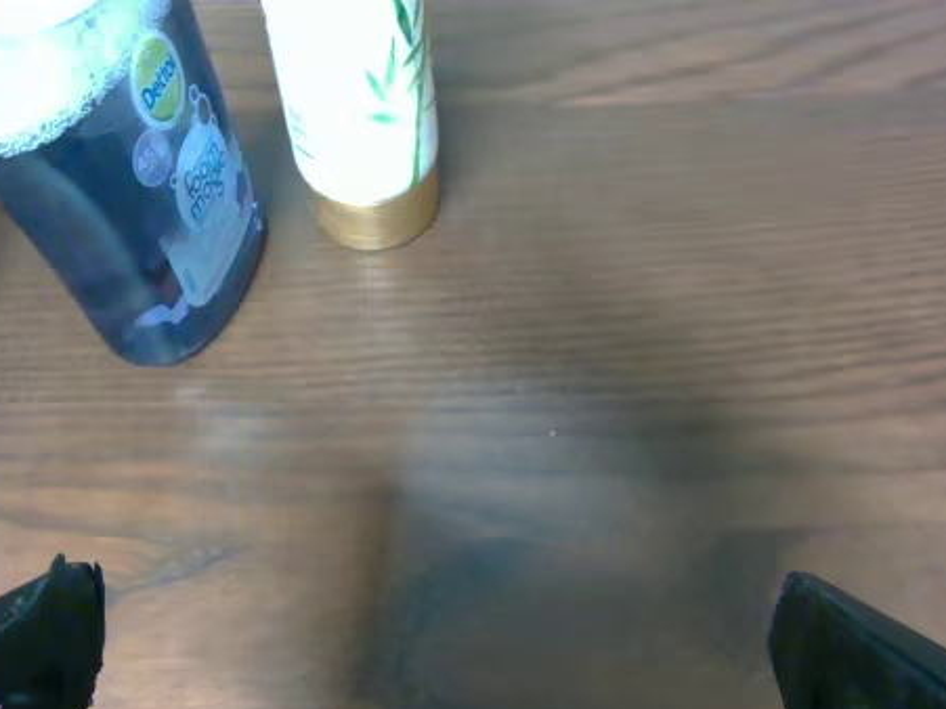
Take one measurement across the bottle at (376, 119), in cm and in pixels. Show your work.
Real size ~ 4.5 cm
Edge pixels: (288, 127), (435, 114)
Size in the image = sqrt((435 - 288)**2 + (127 - 114)**2) = 148 px
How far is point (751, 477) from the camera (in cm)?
19.4
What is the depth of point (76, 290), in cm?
19.4
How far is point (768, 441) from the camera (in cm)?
19.9
